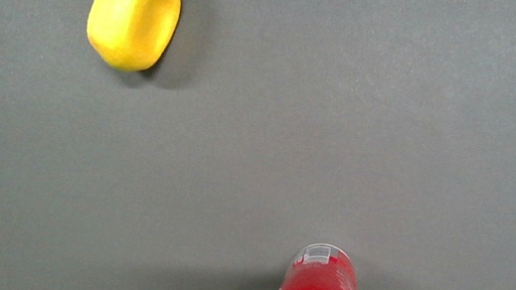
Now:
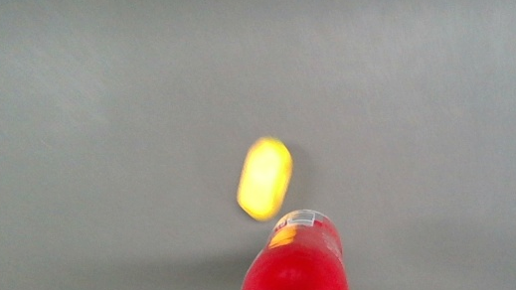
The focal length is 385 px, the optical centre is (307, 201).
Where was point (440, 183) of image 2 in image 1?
[402, 54]
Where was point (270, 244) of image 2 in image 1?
moved
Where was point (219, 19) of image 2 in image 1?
out of view
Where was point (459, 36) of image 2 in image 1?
out of view
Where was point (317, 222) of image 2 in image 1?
moved
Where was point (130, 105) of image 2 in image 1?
out of view
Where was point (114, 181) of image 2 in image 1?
out of view
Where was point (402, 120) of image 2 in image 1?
out of view
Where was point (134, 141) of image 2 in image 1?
out of view
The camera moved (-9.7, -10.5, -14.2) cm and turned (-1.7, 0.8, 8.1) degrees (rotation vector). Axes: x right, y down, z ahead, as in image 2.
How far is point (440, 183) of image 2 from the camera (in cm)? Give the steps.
In image 1: (402, 54)
Lens distortion: small
With the camera's turn undone = (402, 54) rotated by (1.7, -0.8, -8.1) degrees = (375, 30)
Parallax in y = 30 - 183 = -153 px
Pixels from centre = 30 - 201 = -171 px
Depth = (focal length * move down - pixels from centre * move ahead) / parallax = (385 * (-10.5) - (-171) * (-14.2)) / (-153) = (-4042.5 - 2428.2) / (-153) = -6470.7 / (-153) = 42.3 cm
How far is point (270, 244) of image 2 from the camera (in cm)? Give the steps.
In image 1: it moved, so can't triangulate
Estimated depth ~ 19.3 cm
